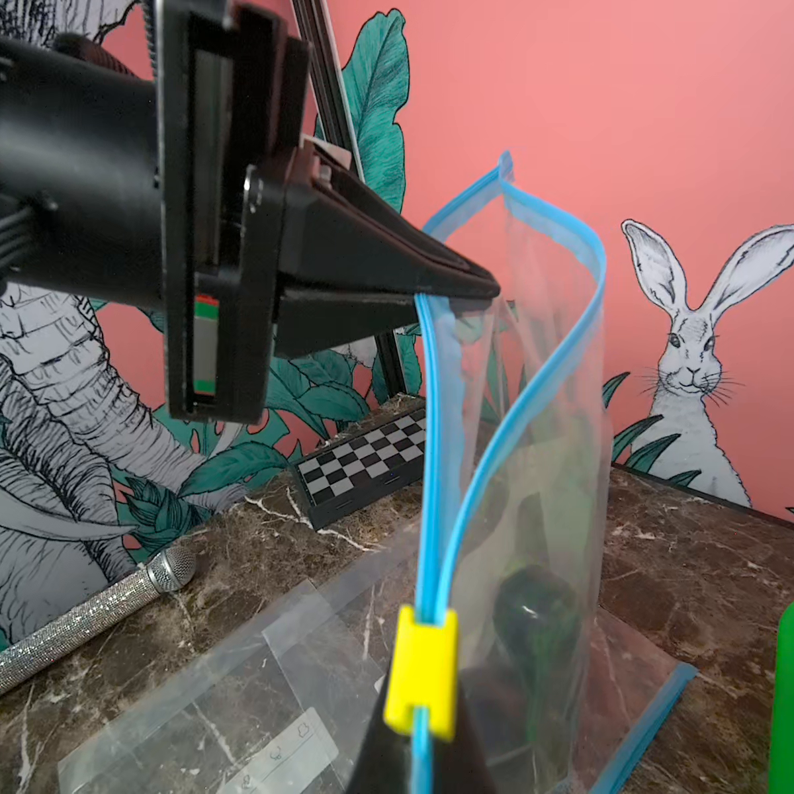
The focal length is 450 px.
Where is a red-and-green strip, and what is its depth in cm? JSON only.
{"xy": [204, 344], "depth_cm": 11.7}
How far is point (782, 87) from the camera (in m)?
0.368
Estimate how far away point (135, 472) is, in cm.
64.4
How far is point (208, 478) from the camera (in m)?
0.716
